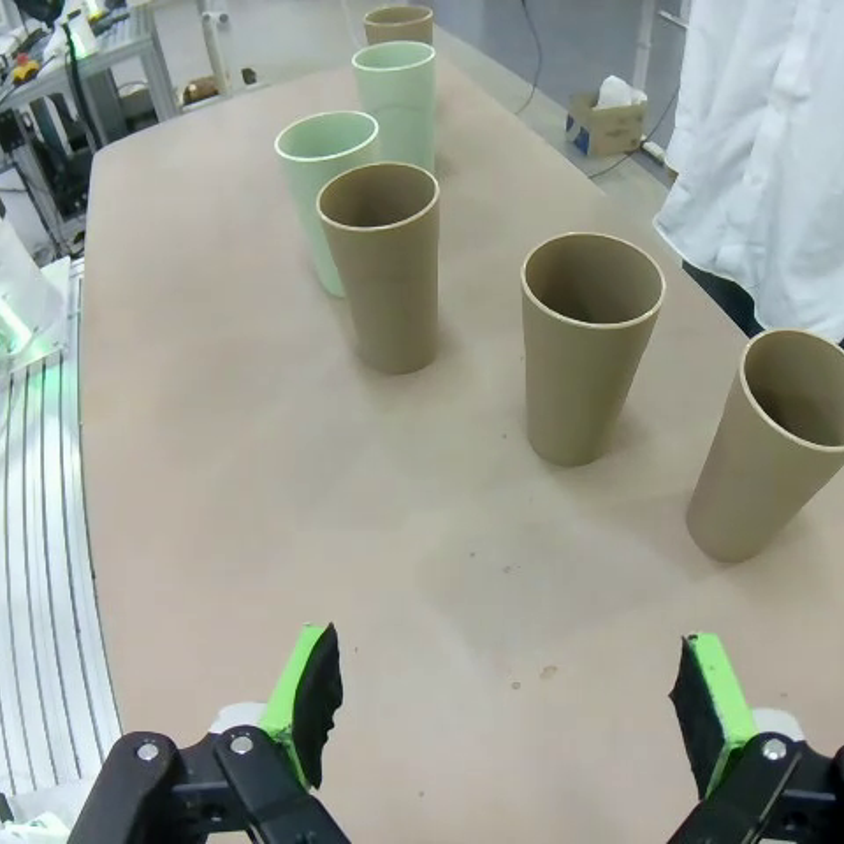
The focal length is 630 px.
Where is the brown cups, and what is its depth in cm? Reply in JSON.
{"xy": [591, 343], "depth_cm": 35.0}
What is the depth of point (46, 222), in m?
2.080
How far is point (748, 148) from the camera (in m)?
0.598
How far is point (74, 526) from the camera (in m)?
0.612
